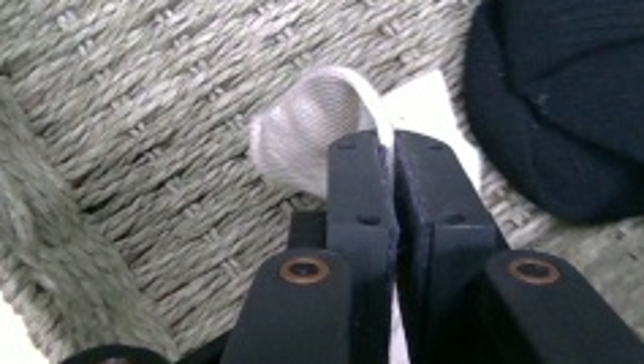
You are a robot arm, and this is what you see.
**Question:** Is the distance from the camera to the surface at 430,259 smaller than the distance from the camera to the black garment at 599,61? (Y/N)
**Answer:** Y

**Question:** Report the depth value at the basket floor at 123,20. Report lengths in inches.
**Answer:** Approximately 7.2 in.

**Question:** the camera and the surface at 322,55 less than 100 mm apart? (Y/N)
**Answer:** N

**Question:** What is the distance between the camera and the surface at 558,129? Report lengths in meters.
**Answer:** Around 0.176 m.

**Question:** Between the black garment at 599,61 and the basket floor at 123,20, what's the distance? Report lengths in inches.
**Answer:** Roughly 5.7 in in a straight line.

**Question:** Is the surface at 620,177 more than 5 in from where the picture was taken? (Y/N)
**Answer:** Y

